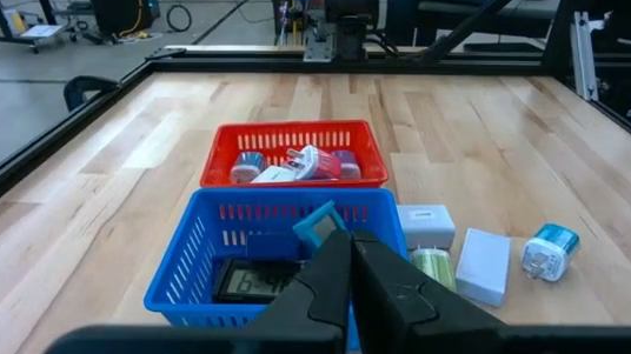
the grey display at x=250, y=280 camera depth (centimetres) = 25.8
the point at x=78, y=135 camera depth (centimetres) = 49.2
the point at x=362, y=40 camera depth (centimetres) = 66.8
the point at x=133, y=142 camera depth (centimetres) = 47.7
the point at x=192, y=34 camera depth (centimetres) = 362.0
the point at x=387, y=321 camera depth (centimetres) = 6.9
